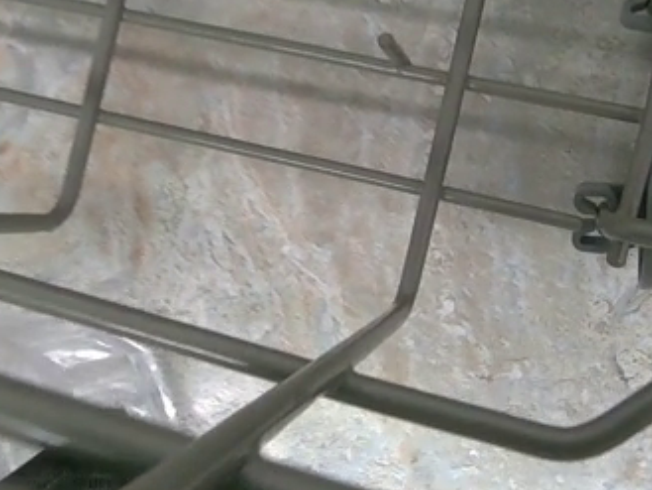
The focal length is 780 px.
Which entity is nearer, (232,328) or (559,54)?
(559,54)

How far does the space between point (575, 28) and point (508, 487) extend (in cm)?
12.1

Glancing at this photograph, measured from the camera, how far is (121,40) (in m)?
0.23

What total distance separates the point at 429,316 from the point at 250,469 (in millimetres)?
138

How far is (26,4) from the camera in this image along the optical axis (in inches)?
9.37

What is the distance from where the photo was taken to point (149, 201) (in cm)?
22.9

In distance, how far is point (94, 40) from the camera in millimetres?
232

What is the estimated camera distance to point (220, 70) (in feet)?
0.73

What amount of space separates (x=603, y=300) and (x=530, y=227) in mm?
26

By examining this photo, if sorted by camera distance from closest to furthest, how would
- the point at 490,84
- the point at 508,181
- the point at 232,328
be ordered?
the point at 490,84
the point at 508,181
the point at 232,328

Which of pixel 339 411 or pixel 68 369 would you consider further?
pixel 68 369

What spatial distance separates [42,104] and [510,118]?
0.14m

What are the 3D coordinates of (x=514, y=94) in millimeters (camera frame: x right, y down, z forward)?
(46, -37, 183)

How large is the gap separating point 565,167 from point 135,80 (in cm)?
12.6

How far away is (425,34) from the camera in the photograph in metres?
0.21

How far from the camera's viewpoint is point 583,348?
199 mm

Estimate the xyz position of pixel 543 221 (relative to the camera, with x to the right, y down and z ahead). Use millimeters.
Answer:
(53, -6, 187)

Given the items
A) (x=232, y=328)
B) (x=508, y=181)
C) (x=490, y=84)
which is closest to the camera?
(x=490, y=84)

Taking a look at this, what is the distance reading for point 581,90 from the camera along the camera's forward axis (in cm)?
19.6

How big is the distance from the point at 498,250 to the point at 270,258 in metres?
0.06

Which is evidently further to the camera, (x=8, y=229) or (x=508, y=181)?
(x=8, y=229)

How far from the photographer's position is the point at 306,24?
0.21 metres

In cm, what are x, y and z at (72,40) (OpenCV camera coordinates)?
(-7.6, -6.1, 23.4)
